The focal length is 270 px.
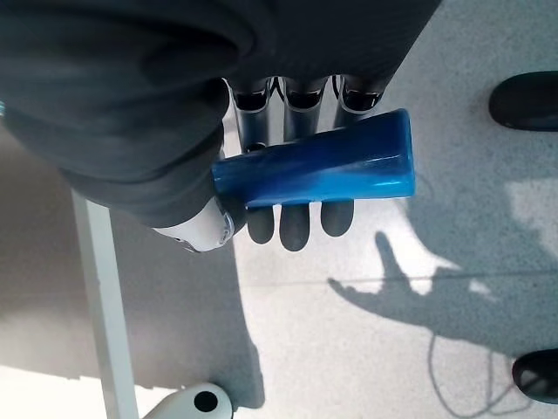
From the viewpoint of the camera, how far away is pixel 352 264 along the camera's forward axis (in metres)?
0.464

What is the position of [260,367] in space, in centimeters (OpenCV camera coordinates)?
(-1.1, 28.2, 53.8)

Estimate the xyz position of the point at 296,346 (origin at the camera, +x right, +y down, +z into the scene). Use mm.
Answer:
(56, 230, 509)

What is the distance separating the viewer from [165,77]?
4.6 cm

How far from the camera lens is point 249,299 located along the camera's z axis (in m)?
0.535

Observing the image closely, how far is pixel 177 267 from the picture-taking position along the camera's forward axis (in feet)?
1.934

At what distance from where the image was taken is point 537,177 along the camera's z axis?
374 mm

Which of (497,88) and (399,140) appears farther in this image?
(497,88)

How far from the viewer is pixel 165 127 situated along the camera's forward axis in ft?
0.180

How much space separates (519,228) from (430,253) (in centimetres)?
11.7

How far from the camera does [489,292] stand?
0.406 meters

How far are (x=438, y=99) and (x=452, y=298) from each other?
11.71 inches

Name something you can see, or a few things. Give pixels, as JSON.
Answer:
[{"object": "blue crank grip", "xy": [318, 171]}]

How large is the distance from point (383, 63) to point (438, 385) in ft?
1.726

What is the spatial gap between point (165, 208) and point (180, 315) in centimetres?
58.3

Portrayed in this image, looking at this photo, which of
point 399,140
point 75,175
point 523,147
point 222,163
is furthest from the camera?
point 523,147

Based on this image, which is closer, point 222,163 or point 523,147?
point 222,163

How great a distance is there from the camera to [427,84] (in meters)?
0.409
